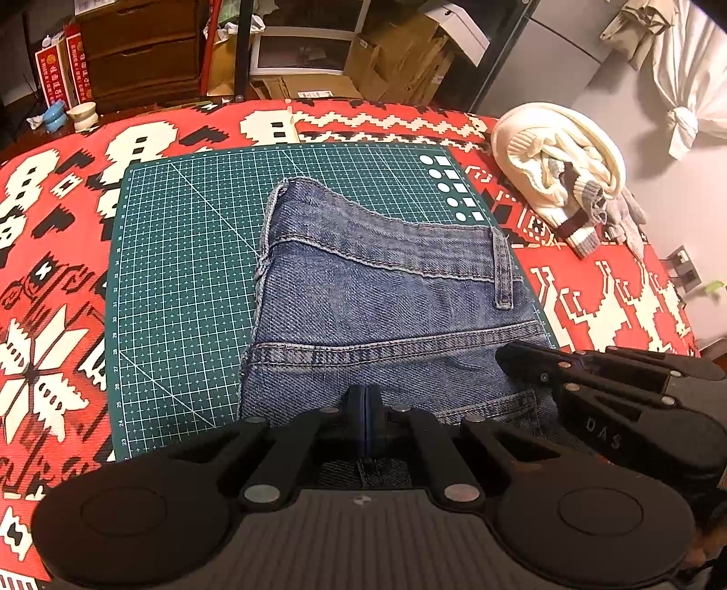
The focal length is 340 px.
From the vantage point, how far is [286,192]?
17.0 centimetres

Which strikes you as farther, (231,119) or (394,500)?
(231,119)

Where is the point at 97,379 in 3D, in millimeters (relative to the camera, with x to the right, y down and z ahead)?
(-149, 36, 144)

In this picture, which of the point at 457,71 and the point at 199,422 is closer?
the point at 199,422

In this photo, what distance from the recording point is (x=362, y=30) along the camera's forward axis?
42.15 inches

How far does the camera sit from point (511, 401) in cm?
18.1

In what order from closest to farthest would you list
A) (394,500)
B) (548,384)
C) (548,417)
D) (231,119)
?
(394,500)
(548,384)
(548,417)
(231,119)

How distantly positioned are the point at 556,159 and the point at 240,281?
1.003 feet

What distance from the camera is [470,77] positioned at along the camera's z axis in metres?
1.102

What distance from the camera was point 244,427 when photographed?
0.288ft

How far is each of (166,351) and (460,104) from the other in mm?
1519

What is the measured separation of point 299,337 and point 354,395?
0.123ft

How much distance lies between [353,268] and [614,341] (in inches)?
10.28

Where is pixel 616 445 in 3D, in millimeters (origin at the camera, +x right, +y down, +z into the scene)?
(98, 50, 96)

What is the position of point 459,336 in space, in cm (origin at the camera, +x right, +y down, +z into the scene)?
(5.4, 1.2, 18.3)

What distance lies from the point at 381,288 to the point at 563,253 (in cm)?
22.2

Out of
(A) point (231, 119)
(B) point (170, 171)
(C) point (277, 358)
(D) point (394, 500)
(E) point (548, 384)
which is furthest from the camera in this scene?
(A) point (231, 119)

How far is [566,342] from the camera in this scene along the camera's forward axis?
23.8cm

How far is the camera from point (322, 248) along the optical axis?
166mm

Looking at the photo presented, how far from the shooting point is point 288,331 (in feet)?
0.478

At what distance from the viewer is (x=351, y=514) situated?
0.054 meters

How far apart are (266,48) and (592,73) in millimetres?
1458

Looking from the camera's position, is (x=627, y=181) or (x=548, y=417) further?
(x=627, y=181)
